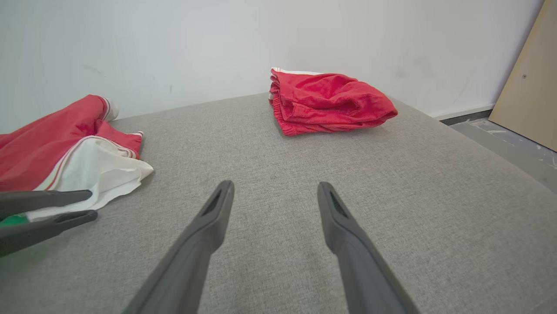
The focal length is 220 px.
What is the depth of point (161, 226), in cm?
18.6
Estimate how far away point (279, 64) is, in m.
0.597
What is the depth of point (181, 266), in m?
0.064
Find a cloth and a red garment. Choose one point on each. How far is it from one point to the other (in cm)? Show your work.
Cloth: at (66, 154), depth ≈ 22.0 cm
Red garment: at (322, 103), depth ≈ 26.4 cm
Gap in the image plane ≈ 28.6 cm
Depth gap = 26.4 − 22.0 = 4.4 cm
Total distance = √(gap in the image plane² + depth gap²) = √(28.6² + 4.4²) = 28.9 cm
